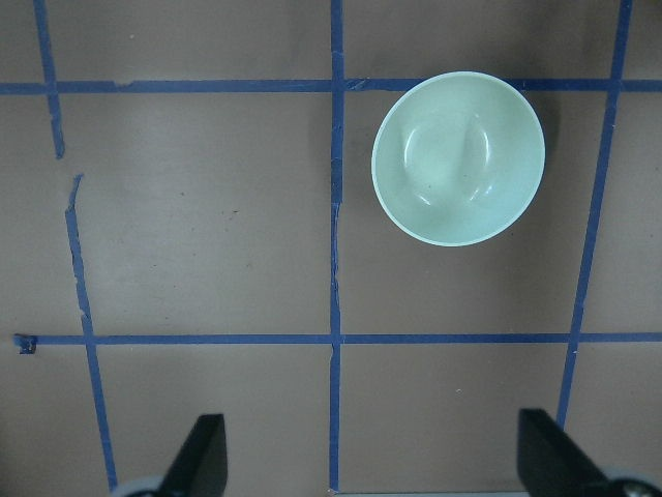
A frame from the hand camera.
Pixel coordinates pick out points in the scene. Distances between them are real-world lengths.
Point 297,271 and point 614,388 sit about 35 cm from each other.
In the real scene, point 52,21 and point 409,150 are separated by 32 cm, point to point.
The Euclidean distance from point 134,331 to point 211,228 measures 14 cm.
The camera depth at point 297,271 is 46 cm.
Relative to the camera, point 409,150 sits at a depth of 42 cm.
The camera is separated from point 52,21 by 40 cm.
